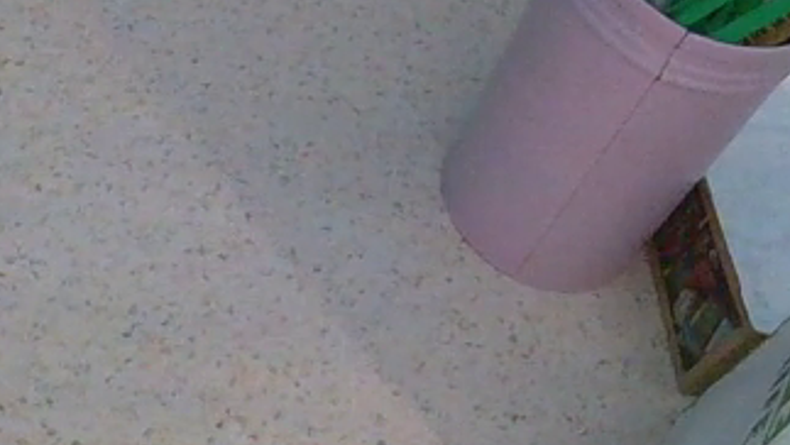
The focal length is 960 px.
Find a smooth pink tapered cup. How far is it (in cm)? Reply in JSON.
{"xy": [607, 106], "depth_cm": 36.0}
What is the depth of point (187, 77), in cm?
46.6
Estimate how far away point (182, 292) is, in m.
0.394
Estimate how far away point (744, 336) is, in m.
0.395
